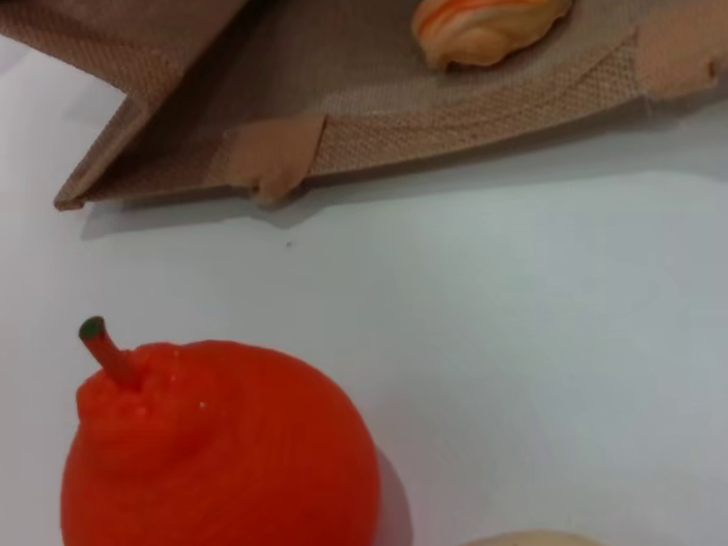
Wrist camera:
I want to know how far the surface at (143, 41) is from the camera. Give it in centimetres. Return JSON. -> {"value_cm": 35.2}
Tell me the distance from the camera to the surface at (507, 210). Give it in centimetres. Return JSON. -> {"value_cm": 30.6}
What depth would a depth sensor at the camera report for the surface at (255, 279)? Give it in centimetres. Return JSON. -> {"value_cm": 32.7}
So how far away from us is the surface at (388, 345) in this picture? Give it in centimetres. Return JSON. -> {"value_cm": 28.6}
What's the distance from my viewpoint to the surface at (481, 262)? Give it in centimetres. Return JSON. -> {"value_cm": 29.5}
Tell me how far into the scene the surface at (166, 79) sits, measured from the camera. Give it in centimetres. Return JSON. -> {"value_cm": 34.9}
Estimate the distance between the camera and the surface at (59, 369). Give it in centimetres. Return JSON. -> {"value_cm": 33.1}
